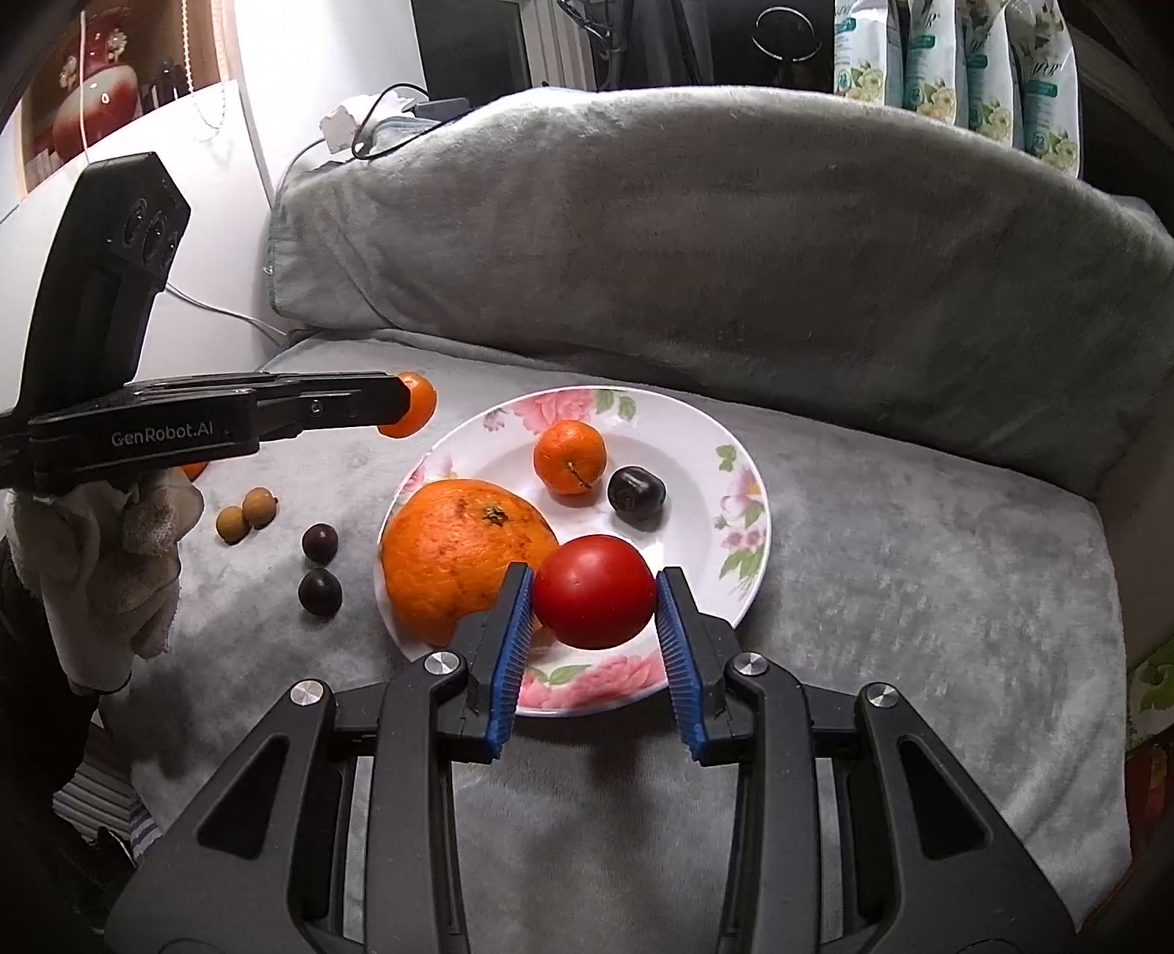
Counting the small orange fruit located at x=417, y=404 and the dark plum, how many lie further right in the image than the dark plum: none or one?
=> none
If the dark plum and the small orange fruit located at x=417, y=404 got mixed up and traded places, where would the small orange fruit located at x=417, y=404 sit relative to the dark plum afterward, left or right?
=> right
